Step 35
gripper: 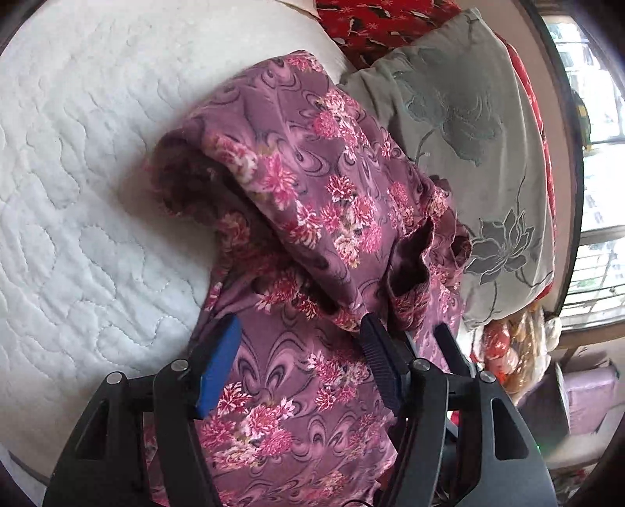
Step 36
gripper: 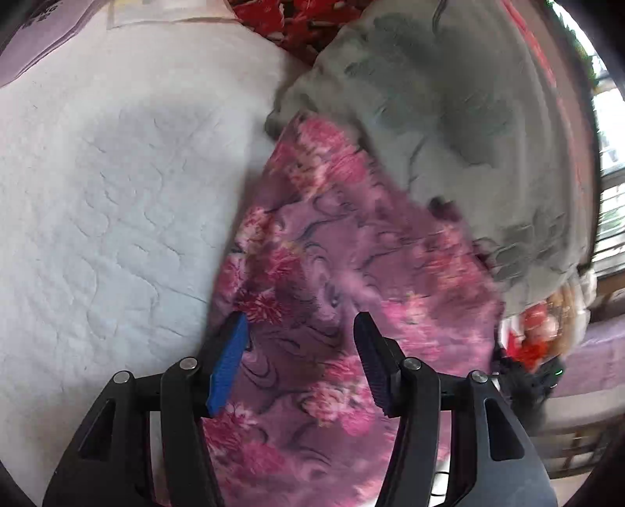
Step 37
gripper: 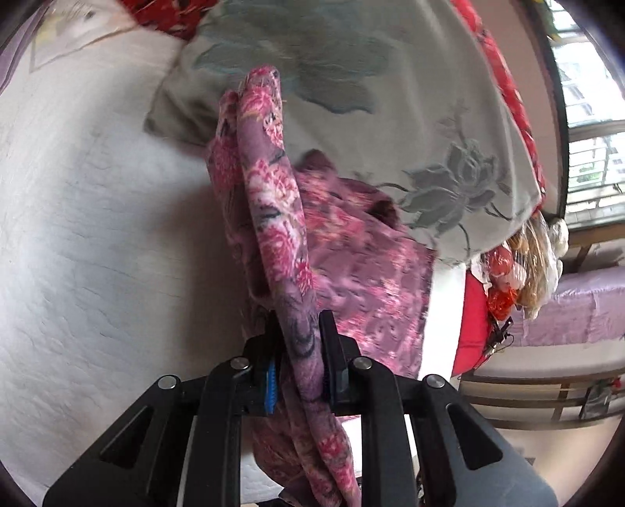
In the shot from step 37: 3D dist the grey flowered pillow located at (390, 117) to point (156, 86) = 228 mm.
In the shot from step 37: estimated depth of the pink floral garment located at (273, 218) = 81 mm.
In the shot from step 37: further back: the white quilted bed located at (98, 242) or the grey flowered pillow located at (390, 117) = The grey flowered pillow.
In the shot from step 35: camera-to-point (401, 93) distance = 242 mm.
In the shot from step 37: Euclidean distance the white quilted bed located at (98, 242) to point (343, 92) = 228 mm.
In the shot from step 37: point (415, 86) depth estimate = 177 mm.
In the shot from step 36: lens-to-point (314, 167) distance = 126 mm.
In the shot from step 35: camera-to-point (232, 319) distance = 94 mm.
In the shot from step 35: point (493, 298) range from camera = 399 mm.
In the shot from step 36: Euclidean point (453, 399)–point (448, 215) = 163 mm.
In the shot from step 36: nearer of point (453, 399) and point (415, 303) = Point (453, 399).
